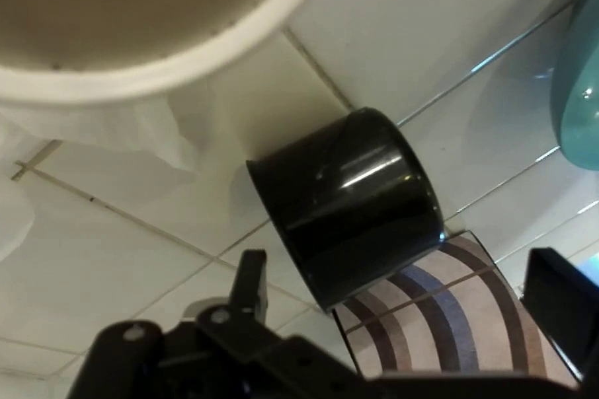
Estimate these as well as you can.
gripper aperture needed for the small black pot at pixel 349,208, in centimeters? 5.9 cm
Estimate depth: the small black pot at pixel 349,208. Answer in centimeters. 18.1 cm
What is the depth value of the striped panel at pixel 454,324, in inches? 12.3 in
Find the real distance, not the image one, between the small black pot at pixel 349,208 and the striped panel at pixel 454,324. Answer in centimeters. 17.0 cm
